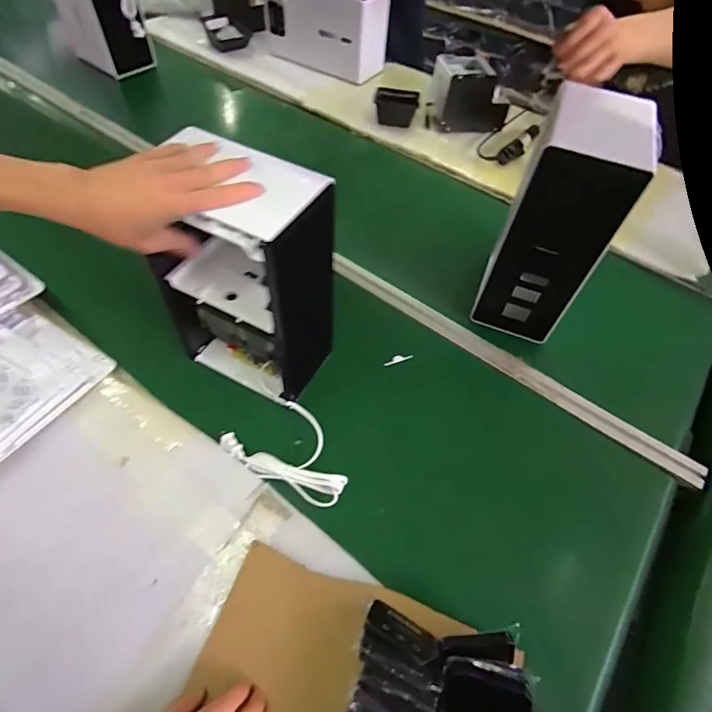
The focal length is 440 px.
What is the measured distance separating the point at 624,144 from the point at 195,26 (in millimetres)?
1539

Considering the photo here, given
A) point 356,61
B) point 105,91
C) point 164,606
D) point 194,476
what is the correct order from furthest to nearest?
1. point 105,91
2. point 356,61
3. point 194,476
4. point 164,606

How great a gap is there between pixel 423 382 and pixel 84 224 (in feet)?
1.751

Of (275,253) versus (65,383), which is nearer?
(275,253)

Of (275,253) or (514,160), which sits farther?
(514,160)

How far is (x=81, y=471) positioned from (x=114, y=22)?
141.5 cm

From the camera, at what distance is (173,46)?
1454 mm

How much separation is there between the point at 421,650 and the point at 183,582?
0.991 feet

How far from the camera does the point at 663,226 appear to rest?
92.4 cm

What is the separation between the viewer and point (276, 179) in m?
0.496

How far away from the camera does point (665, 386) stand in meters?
0.917

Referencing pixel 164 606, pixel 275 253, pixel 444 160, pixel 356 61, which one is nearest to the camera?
pixel 275 253

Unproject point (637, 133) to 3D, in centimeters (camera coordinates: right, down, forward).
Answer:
(37.1, -29.3, 58.1)

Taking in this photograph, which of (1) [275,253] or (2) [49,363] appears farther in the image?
(2) [49,363]

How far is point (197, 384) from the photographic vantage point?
81.5cm

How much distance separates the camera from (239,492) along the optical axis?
2.033 feet

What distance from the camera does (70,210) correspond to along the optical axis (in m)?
0.404

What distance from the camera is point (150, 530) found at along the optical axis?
60.1 cm

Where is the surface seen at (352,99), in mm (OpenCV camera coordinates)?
(-10, -754, 1296)

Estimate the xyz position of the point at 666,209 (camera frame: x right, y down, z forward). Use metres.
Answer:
(0.654, -0.308, 0.927)

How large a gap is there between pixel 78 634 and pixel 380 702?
0.375 m

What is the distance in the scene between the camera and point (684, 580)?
623 mm

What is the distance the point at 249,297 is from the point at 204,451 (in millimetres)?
238
